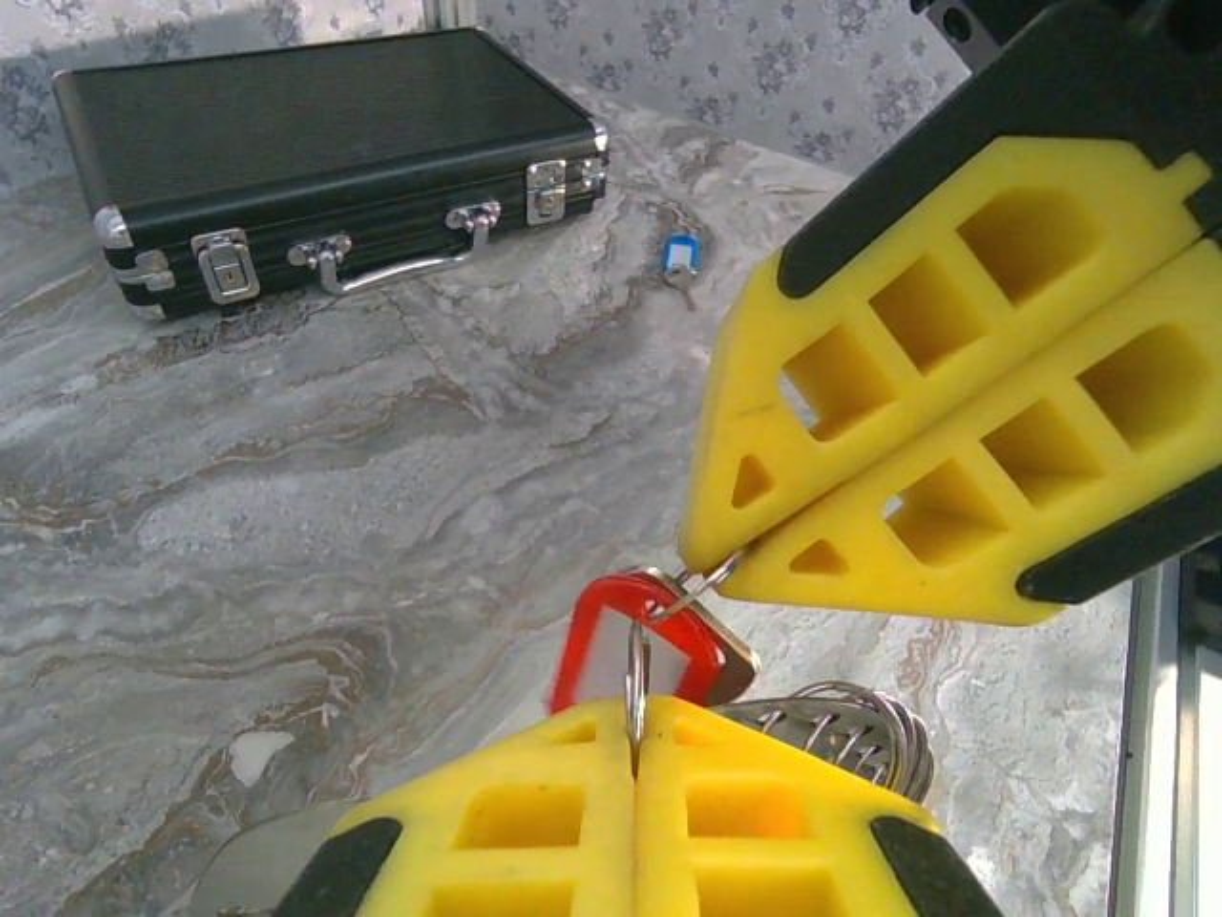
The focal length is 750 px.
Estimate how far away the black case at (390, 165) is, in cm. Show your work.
True size ≈ 29.4 cm
Edges: (84, 199), (608, 141)
Size in pixels = √((608 − 84)² + (199 − 141)²) = 527 px
Depth = focal length × true size / size in pixels = 750 × 29.4 / 527 = 41.8 cm
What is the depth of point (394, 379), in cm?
40.6
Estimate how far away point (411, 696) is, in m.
0.291
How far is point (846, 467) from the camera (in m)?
0.084
